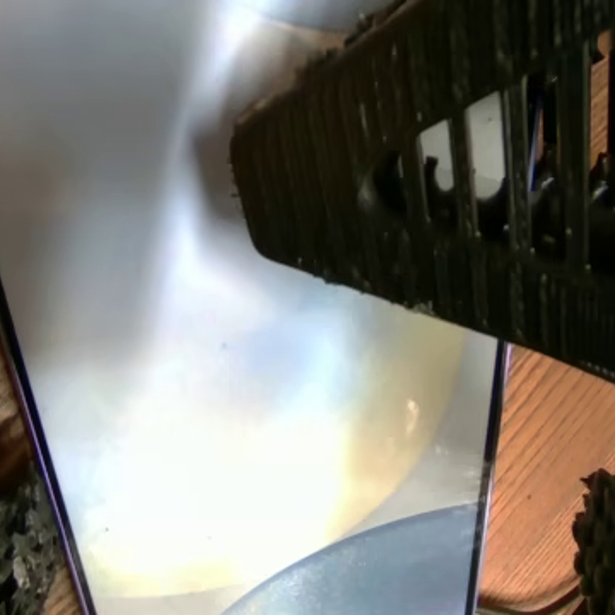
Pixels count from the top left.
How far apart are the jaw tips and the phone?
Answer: 1.1 inches
